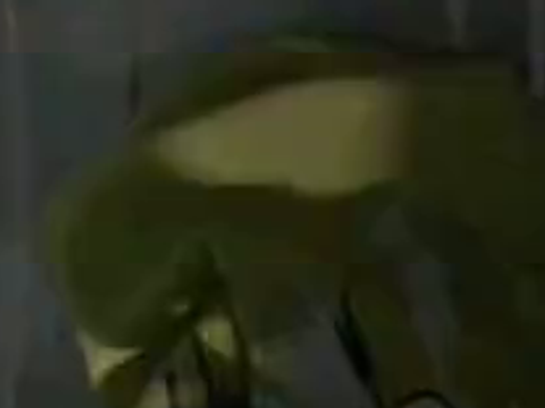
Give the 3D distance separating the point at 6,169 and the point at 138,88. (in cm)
approx. 4.8 cm
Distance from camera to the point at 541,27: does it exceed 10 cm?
yes
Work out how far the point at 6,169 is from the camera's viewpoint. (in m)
approx. 0.271 m
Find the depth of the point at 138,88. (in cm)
approx. 25.6 cm
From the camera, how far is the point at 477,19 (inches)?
approx. 8.9 in
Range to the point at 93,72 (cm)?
approx. 25.8 cm
